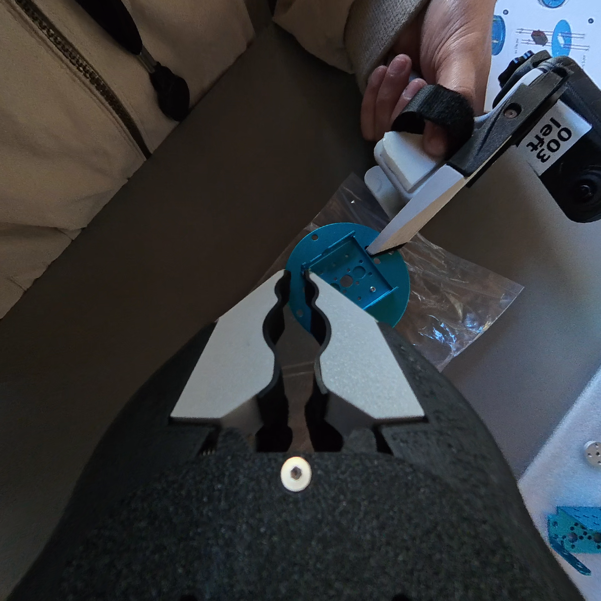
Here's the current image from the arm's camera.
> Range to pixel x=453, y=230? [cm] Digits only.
23.1
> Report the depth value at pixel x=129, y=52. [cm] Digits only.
16.7
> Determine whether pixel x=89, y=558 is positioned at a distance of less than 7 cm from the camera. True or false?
true
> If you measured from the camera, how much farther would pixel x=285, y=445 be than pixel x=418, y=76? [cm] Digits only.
4.1
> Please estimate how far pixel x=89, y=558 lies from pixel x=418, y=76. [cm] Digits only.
26.8
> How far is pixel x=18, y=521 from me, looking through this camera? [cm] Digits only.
21.2
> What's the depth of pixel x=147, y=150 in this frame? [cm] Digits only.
22.3
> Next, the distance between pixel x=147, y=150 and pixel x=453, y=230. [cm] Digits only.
28.4
